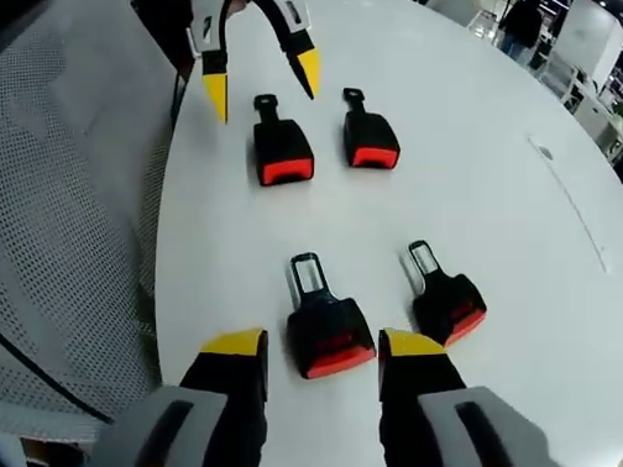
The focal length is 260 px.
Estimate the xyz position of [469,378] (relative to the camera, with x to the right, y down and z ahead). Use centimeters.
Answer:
(13.2, 12.4, 16.6)

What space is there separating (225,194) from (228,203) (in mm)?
10

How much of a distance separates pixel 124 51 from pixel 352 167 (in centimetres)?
30.5

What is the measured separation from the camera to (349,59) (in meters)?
0.39

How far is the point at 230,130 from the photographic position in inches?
10.75

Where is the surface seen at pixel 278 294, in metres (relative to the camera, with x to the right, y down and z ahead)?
(-0.024, 0.046, 0.191)

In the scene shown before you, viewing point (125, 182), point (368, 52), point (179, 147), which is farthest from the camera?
point (368, 52)

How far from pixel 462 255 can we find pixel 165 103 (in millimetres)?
396

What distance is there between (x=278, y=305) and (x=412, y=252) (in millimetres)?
118

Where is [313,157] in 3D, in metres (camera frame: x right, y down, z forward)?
(0.002, -0.067, 0.225)

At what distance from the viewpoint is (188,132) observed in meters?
0.27

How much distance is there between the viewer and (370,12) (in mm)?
582

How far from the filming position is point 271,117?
27.7cm

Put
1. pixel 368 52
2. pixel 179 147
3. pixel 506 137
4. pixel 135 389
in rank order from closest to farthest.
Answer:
pixel 135 389 < pixel 179 147 < pixel 506 137 < pixel 368 52

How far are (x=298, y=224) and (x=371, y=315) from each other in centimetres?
9.7

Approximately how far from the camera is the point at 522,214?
10.54 inches

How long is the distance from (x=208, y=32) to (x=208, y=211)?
6.36 inches

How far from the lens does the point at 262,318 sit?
0.594 ft

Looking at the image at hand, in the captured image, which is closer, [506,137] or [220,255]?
[220,255]

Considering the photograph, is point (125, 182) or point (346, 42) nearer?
point (125, 182)

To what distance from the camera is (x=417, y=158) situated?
0.28 meters

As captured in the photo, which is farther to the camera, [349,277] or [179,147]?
[179,147]

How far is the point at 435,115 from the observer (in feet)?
1.09
